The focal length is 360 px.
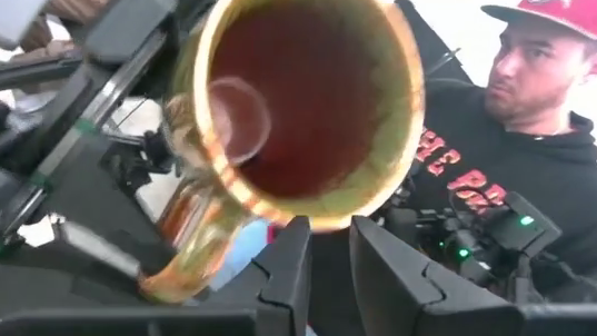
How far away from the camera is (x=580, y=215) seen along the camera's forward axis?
54.0 cm

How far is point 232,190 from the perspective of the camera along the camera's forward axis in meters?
0.123

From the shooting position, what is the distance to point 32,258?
0.119m

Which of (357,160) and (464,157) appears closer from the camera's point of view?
(357,160)

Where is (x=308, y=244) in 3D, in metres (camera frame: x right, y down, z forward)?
(0.002, 0.019, 0.089)

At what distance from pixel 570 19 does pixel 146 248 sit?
61.5 centimetres

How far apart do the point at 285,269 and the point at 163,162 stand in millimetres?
784

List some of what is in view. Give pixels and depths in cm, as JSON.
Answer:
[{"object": "person", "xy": [541, 179], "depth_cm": 57.1}]

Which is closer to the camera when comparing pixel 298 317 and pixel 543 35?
pixel 298 317

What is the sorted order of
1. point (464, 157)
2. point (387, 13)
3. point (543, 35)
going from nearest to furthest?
point (387, 13) < point (543, 35) < point (464, 157)

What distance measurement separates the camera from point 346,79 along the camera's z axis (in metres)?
0.197

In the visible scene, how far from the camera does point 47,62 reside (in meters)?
0.448

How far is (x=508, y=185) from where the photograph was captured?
57.9 cm

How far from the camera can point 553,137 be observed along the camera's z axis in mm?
584

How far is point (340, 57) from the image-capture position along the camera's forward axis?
189mm

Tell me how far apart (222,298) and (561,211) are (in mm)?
643

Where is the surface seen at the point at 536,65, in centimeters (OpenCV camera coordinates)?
(36.3, -15.7, 54.5)

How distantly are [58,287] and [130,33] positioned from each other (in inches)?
3.68
